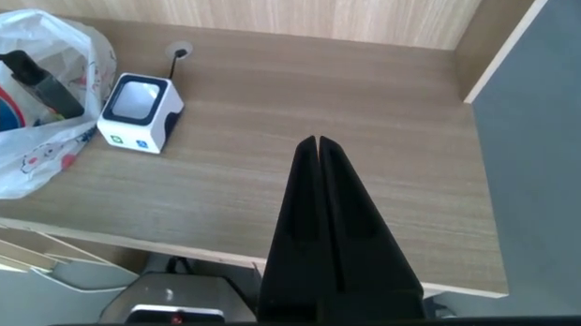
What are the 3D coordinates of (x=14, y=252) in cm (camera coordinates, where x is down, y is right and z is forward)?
(27.5, -84.7, 92.9)

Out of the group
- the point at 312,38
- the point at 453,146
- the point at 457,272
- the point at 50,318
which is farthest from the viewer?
the point at 50,318

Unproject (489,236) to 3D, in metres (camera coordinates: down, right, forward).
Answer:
(0.111, 0.299, 0.458)

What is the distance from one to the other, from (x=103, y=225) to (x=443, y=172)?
1.775ft

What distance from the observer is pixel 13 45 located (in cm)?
54.8

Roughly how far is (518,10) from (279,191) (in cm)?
45.3

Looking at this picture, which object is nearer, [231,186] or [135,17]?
[231,186]

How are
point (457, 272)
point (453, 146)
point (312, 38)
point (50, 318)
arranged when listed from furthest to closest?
point (50, 318), point (312, 38), point (453, 146), point (457, 272)

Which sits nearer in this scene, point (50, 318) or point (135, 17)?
point (135, 17)

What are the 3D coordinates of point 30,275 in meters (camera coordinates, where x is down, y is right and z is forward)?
(0.399, -0.917, 1.067)

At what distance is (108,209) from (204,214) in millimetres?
146

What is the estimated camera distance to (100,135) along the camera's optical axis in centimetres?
52.1

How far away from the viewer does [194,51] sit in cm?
62.6

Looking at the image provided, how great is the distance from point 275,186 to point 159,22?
0.476 meters

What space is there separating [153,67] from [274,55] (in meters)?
0.241

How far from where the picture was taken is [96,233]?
44.5 cm

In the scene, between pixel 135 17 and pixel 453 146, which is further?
pixel 135 17

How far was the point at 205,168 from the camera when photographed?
49.4cm

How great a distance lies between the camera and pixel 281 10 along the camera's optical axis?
1.977 ft

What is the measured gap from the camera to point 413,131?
0.545 metres

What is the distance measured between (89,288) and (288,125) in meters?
0.997

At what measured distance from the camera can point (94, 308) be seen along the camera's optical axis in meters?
1.015

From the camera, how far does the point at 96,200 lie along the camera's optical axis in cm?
46.3
